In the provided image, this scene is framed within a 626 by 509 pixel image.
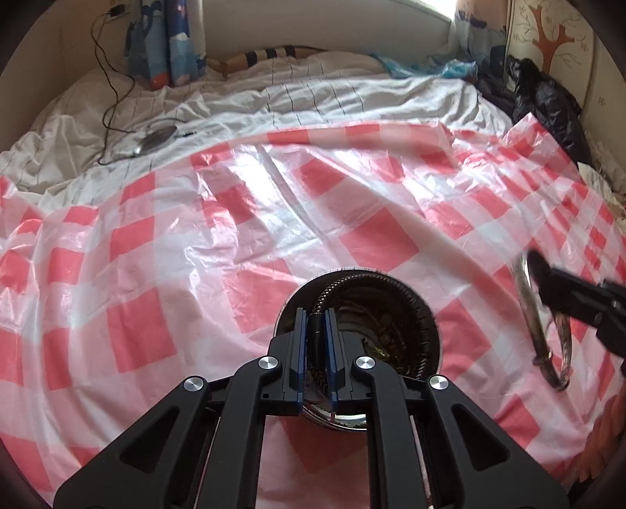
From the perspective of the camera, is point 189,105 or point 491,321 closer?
point 491,321

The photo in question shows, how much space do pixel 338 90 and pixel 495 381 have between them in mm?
627

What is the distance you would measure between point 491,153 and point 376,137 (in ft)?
1.079

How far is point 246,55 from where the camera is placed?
1.957ft

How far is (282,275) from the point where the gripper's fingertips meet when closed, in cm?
7.6

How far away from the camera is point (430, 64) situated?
31.33 inches

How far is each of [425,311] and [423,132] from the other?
0.342m

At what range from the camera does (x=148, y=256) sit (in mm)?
180

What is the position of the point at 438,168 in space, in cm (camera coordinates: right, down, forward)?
(20.2, -13.7, 32.8)

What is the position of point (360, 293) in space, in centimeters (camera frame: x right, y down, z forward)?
(3.2, 2.4, 15.1)

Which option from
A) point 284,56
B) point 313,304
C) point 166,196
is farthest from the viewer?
point 284,56

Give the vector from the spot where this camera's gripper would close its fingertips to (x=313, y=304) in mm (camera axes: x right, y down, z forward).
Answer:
(2, -7, 7)

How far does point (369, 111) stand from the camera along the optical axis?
45.8 centimetres

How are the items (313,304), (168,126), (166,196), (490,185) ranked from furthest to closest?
(168,126) > (490,185) > (166,196) > (313,304)

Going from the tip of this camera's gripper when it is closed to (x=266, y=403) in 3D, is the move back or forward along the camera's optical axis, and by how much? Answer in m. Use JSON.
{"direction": "back", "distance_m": 0.067}

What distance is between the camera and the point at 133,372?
12.7 cm

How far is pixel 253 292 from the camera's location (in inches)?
7.35

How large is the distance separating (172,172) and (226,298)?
21.3 cm

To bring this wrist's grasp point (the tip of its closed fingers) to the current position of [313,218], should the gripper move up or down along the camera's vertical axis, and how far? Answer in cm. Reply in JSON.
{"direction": "up", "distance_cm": 7.2}

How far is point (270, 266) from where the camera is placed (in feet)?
0.673

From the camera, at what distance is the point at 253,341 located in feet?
0.524

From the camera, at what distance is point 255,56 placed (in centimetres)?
60.5

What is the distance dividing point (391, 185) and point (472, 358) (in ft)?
0.720

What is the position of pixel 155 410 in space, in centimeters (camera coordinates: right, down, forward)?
(-4.5, 4.5, 4.9)

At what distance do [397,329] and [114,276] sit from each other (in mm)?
237

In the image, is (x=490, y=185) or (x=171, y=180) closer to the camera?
(x=171, y=180)

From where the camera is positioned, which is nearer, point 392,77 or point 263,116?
point 263,116
